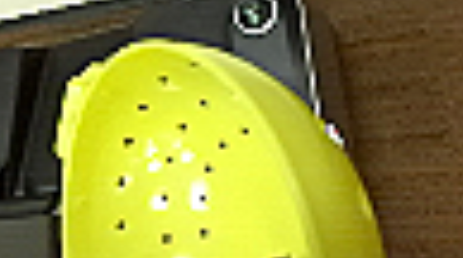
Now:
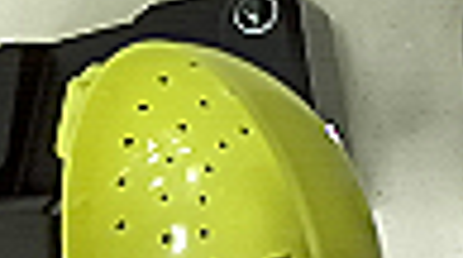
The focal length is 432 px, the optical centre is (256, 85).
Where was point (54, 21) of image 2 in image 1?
hidden
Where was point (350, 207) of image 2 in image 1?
on the gripper
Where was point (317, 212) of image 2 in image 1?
on the gripper
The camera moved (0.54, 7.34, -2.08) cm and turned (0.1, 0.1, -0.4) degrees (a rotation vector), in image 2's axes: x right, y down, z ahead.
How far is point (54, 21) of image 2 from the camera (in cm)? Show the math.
Same point in image 1: hidden, so can't triangulate
Depth ≈ 99.6 cm
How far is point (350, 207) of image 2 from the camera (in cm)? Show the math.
Same point in image 1: it moves with the camera, so can't triangulate
Depth ≈ 13.8 cm
